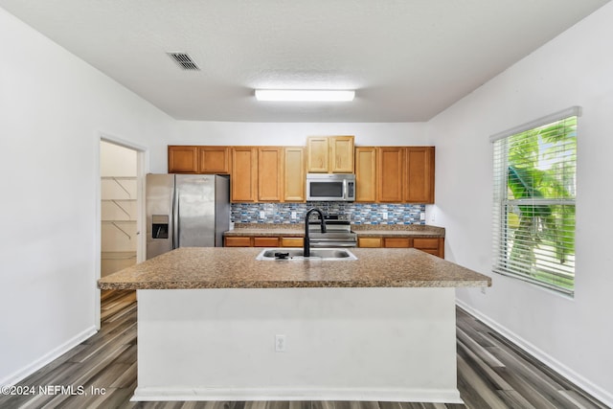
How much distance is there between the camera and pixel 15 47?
79.4 inches

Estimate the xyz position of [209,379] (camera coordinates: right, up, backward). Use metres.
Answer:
(-0.62, -1.11, -1.80)

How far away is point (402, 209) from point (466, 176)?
1267 millimetres

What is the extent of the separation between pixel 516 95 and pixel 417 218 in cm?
231

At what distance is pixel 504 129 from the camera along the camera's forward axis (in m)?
2.75

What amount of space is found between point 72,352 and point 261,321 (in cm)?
187

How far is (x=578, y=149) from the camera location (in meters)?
2.01

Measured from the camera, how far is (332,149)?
418 centimetres

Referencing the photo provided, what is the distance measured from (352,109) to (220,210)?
2.28 m

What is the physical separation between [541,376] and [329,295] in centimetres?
172

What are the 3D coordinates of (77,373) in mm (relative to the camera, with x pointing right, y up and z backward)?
(-1702, -1251, -2100)

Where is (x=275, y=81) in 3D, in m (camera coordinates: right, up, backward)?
(-0.33, 1.29, -2.97)

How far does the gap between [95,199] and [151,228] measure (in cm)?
98

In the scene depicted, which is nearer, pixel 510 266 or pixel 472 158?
pixel 510 266

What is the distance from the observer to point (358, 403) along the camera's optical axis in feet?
5.74

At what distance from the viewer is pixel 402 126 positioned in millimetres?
4527

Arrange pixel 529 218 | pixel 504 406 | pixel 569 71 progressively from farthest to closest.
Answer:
pixel 529 218 > pixel 569 71 > pixel 504 406

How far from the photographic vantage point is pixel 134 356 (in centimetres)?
231

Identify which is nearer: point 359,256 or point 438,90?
point 359,256

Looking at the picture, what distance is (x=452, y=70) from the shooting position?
2699mm

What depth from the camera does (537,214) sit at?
2402mm

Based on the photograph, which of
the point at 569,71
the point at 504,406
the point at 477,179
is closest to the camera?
the point at 504,406

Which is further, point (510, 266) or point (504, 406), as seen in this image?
point (510, 266)
